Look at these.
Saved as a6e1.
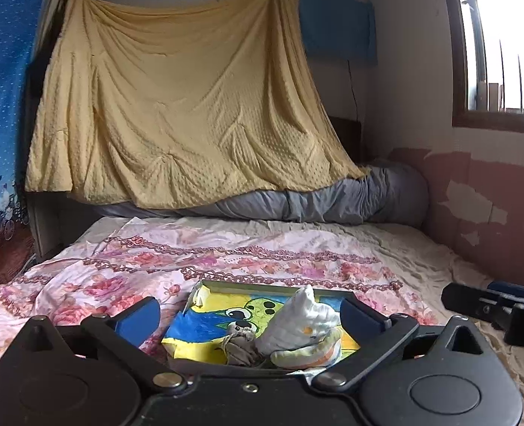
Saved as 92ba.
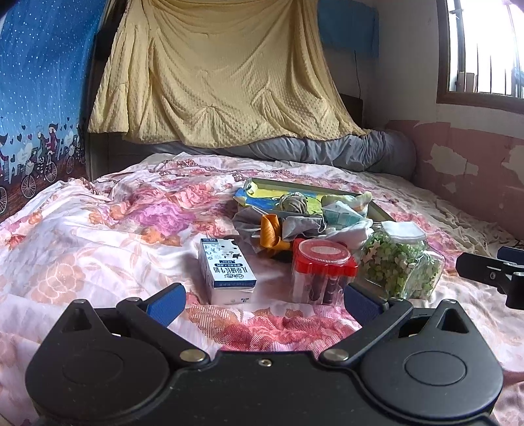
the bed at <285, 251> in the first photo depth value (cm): 88.8
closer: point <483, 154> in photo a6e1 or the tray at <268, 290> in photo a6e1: tray at <268, 290> in photo a6e1
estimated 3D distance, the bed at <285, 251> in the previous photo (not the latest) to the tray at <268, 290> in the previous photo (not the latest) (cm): 28.1
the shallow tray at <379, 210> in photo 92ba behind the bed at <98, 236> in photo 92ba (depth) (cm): 33.5
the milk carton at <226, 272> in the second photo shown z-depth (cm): 28.8
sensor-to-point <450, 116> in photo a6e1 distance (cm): 107.6
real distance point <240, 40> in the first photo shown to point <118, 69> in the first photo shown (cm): 72.6
